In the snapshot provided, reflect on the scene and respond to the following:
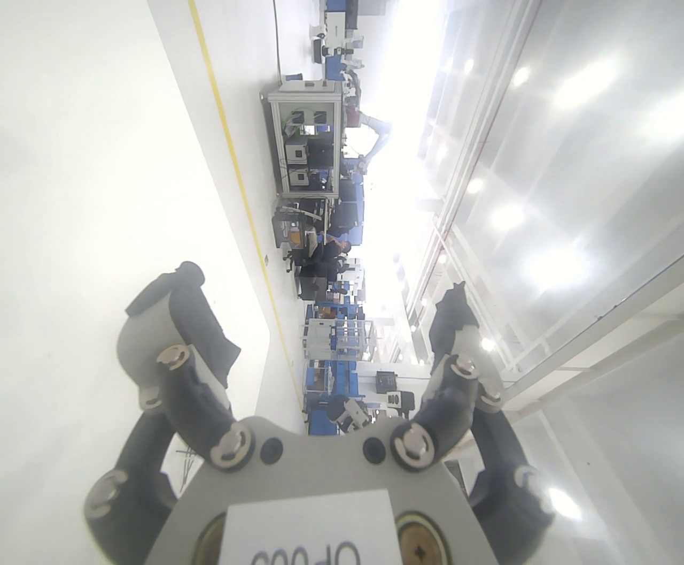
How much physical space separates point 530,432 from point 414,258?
4.41 meters

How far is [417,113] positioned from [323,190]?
15.883 ft

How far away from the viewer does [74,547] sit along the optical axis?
233 mm

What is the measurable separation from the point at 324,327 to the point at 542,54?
244.31 inches

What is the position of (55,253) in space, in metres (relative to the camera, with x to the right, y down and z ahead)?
(-0.260, -0.025, 0.226)

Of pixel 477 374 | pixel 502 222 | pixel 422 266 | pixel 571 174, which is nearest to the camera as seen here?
pixel 477 374

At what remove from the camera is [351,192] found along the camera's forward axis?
3616 millimetres

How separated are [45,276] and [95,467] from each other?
0.691ft

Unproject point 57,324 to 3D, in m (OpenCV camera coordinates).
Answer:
(-0.260, 0.042, 0.228)

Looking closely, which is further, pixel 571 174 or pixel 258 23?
pixel 571 174

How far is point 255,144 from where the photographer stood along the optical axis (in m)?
2.49

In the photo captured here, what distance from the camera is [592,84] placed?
9.719 feet

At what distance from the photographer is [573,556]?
3.28m

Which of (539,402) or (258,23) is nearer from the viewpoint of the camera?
(258,23)

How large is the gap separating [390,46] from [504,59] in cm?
244.5

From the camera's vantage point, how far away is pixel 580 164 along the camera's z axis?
318.2 centimetres

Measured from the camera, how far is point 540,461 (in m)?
3.90

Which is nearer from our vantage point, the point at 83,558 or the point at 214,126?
the point at 83,558

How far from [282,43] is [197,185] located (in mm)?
4208

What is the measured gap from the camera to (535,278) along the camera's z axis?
3846mm

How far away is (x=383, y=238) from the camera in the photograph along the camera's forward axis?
260.03 inches

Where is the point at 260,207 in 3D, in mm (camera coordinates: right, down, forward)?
(-794, -844, 2759)

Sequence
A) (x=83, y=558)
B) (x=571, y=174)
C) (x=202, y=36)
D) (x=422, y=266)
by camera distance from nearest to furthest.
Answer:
(x=83, y=558)
(x=202, y=36)
(x=571, y=174)
(x=422, y=266)
